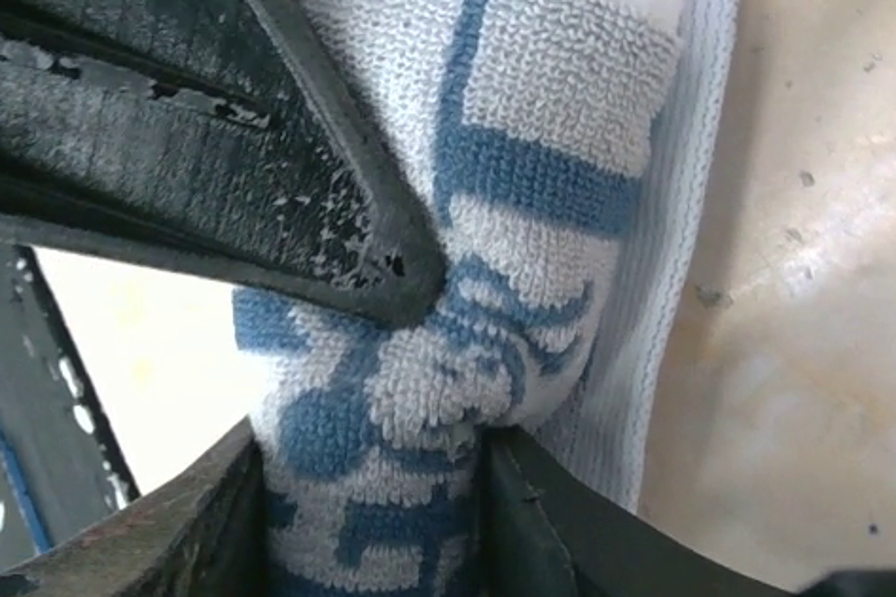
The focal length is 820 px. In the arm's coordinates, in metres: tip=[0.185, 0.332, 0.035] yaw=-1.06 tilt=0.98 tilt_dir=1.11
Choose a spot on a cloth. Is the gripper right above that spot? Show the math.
Cloth: pixel (497, 27)
Where the gripper would land: (460, 407)
Offset right in the image ≈ 0.035 m
Offset up in the image ≈ 0.063 m
Image right, in the arm's axes = (cos(yaw), sin(yaw)) = (cos(-1.06), sin(-1.06)) = (0.489, -0.872)
Image up, in the arm's axes = (-sin(yaw), cos(yaw)) = (0.872, 0.489)
Move = offset right × image right + offset up × image up = 0.035 × (0.489, -0.872) + 0.063 × (0.872, 0.489) = (0.072, 0.000) m
Goal = tip + move = (0.185, 0.332) + (0.072, 0.000) = (0.257, 0.332) m
Length of the move = √(0.072² + 0.000²) = 0.072 m
Lined up (within 0.02 m)? 0.072 ≥ 0.02, so no
